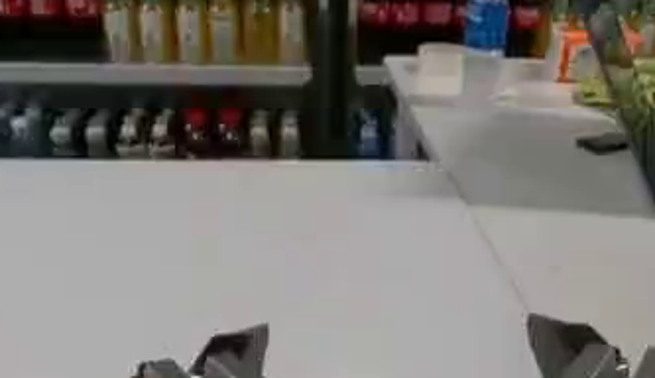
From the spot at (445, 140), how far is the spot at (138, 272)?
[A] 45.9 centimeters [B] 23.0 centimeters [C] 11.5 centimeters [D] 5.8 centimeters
[A]
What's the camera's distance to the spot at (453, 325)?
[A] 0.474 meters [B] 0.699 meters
[A]
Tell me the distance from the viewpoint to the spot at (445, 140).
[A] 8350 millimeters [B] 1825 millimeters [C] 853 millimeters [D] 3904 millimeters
[C]
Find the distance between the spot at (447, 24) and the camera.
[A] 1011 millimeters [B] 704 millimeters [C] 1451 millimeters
[C]
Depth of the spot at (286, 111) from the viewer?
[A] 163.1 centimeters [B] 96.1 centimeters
[A]
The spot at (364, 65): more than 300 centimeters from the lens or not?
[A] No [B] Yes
[A]
